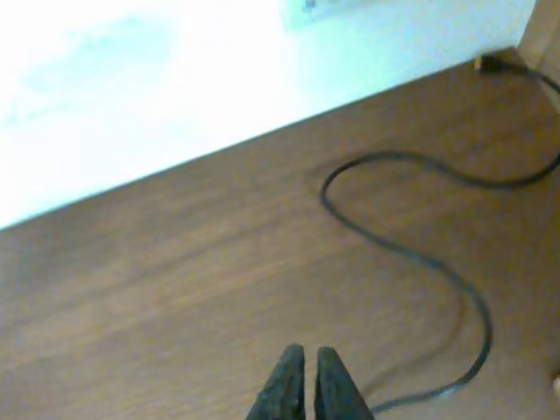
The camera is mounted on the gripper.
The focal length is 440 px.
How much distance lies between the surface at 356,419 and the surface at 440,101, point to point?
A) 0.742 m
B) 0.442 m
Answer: B
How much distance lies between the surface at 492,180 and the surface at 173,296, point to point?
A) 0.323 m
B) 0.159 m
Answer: A
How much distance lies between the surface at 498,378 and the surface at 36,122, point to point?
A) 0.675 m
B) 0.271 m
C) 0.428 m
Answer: C
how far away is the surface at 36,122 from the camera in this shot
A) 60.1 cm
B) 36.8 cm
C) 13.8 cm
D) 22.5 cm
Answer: B
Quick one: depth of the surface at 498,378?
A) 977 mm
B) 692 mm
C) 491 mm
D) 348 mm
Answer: D
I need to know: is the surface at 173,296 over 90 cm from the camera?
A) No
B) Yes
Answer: A
